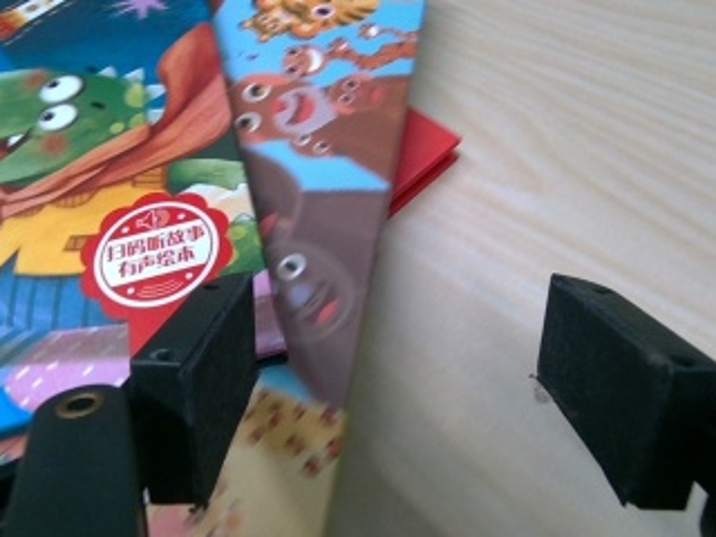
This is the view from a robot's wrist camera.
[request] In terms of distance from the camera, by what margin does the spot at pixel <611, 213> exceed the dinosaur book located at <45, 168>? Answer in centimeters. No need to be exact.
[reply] 3 cm
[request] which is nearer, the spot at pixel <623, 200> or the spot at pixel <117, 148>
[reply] the spot at pixel <117, 148>
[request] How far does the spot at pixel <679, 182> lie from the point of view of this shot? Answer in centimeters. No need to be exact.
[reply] 17 cm
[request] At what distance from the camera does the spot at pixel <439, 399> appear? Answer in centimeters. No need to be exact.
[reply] 14 cm
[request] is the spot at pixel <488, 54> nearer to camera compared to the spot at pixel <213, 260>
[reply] no
